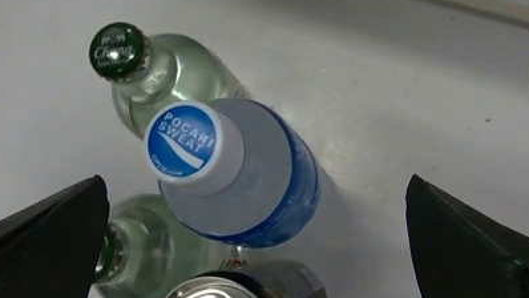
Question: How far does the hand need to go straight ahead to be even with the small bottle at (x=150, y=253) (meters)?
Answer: 0.030 m

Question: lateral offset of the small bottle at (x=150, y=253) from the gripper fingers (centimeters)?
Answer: left: 5.2 cm

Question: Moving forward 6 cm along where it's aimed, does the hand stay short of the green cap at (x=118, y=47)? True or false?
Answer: true

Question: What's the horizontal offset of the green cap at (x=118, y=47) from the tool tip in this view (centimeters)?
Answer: left: 6.4 cm

